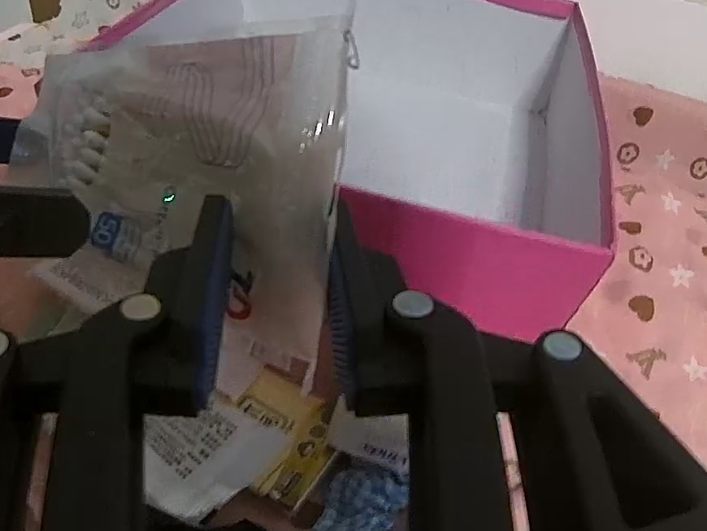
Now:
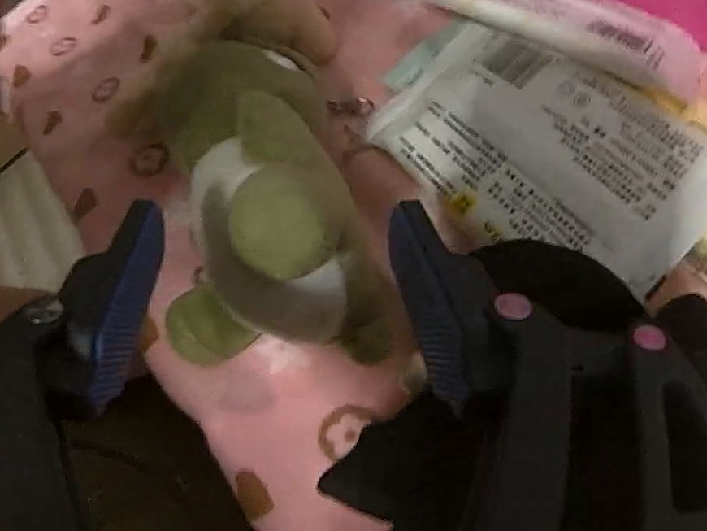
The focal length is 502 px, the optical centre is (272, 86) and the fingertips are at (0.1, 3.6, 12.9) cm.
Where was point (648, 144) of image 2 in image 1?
[190, 422]
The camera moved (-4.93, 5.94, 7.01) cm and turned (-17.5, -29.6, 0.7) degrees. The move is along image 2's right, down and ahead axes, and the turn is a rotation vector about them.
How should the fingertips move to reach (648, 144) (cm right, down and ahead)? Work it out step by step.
Match in image 1: (190, 422)
Lens distortion: too large to triangulate
Depth by eye ≈ 11.8 cm
Right of the camera ≈ 11.2 cm
Down from the camera ≈ 1.7 cm
Offset = (right, down, depth) - fingertips = (11.2, 1.7, 11.8) - (0.1, 3.6, 12.9) = (11.1, -1.9, -1.1) cm
Between the fingers? no
